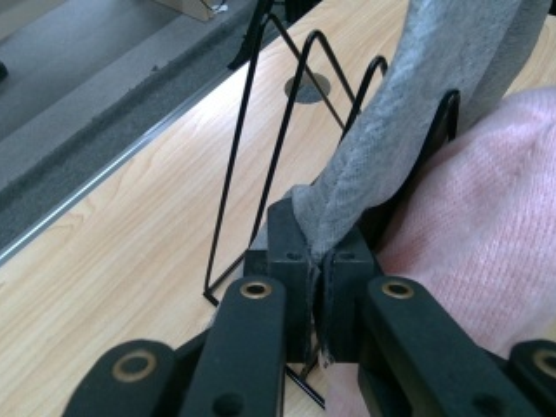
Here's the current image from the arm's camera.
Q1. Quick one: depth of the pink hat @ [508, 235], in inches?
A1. 4.1 in

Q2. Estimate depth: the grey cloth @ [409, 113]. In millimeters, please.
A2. 81 mm

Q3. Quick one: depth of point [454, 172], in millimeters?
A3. 126 mm

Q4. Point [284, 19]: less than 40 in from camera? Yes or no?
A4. no

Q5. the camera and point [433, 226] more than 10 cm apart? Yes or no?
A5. yes

